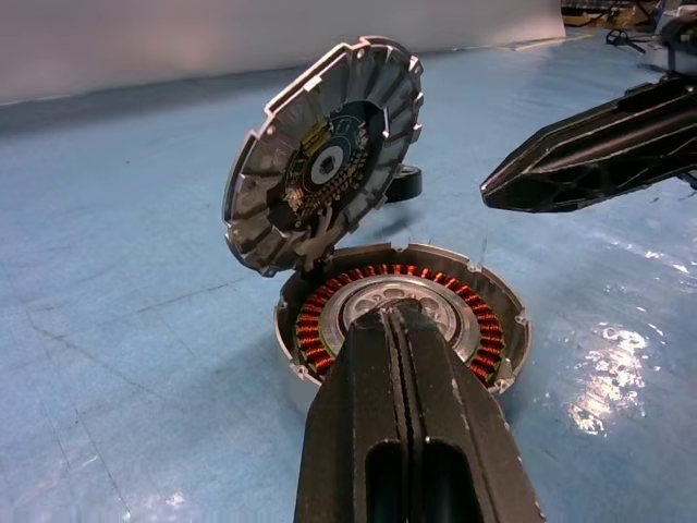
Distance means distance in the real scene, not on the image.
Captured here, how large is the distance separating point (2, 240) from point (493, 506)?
298 millimetres

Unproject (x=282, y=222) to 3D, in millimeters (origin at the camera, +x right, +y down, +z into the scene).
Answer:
(-24, -15, 154)

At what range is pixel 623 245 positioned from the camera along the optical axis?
263 millimetres

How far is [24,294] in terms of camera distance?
21.5cm

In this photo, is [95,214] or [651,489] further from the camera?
[95,214]

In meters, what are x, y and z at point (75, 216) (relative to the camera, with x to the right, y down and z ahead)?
(-0.173, -0.030, 0.269)

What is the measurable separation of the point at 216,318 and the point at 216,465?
0.074 metres

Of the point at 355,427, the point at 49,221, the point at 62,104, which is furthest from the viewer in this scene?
the point at 62,104

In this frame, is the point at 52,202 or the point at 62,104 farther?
the point at 62,104

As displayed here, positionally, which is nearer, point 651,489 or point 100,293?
point 651,489

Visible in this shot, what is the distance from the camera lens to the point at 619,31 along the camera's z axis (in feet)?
3.016

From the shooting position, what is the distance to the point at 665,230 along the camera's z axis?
10.97 inches

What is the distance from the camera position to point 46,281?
22.2 cm

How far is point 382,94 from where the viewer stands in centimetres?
15.4

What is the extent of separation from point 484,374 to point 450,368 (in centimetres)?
7.7

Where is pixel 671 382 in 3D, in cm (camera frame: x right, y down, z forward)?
(13.5, 5.0, 17.8)

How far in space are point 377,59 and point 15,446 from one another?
0.594ft

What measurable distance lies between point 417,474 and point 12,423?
0.537 feet

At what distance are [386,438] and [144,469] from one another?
118 millimetres

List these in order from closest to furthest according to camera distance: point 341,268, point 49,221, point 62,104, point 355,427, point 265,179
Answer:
point 355,427 → point 265,179 → point 341,268 → point 49,221 → point 62,104

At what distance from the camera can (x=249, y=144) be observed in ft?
0.390

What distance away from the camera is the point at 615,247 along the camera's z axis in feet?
0.857

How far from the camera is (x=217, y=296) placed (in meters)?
0.215
